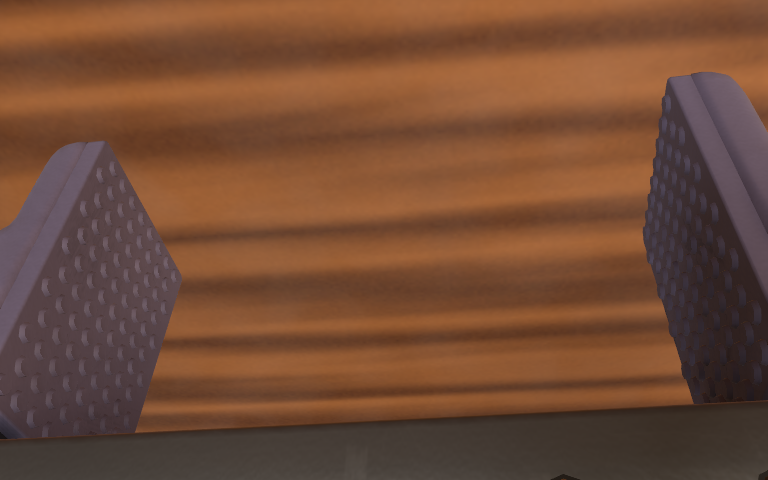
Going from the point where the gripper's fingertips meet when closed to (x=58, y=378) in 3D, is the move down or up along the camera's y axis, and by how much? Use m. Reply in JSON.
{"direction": "down", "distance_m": 0.030}

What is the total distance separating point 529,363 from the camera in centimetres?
36.3

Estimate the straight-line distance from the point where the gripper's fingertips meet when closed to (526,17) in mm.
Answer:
121

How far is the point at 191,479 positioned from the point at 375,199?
22.1 cm

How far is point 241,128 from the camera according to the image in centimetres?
26.0

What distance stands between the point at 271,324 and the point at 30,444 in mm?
274

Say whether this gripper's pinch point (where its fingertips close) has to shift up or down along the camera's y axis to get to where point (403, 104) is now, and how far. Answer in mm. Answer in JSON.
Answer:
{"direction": "up", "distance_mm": 39}

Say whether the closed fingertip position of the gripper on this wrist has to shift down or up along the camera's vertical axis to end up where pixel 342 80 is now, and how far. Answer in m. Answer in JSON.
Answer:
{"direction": "up", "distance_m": 0.046}

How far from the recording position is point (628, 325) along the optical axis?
337 mm

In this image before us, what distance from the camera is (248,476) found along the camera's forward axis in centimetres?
6.6

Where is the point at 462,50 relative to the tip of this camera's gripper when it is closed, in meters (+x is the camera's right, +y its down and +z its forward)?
(0.025, -0.054, 0.103)

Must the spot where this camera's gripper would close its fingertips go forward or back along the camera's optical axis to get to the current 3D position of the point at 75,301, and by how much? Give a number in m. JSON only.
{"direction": "back", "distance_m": 0.021}

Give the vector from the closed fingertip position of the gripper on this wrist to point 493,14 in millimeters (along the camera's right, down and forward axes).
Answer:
(34, -63, 93)

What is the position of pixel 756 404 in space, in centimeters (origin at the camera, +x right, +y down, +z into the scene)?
(3.4, 1.5, 6.4)

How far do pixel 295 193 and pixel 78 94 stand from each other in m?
0.087

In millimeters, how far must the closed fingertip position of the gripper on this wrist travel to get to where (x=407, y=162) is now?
140

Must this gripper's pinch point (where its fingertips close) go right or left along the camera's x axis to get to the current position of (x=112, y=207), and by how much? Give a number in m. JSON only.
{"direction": "left", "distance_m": 0.049}

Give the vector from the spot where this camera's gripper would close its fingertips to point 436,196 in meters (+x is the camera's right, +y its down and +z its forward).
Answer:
(0.020, -0.008, 0.150)

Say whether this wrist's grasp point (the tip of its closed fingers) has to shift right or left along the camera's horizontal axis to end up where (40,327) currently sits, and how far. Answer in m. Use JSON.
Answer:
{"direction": "left", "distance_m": 0.050}

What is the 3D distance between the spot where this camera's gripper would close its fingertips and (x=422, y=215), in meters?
0.159
